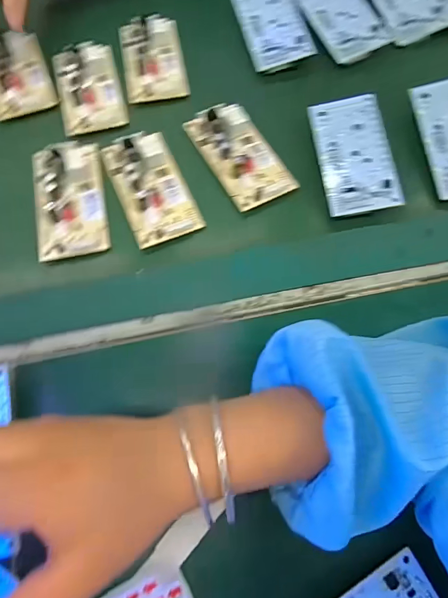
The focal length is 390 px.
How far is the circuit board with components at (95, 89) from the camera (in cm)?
38.4
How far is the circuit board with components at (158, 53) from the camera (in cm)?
39.7
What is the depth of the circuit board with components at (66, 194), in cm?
33.4
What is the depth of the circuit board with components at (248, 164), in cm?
34.8
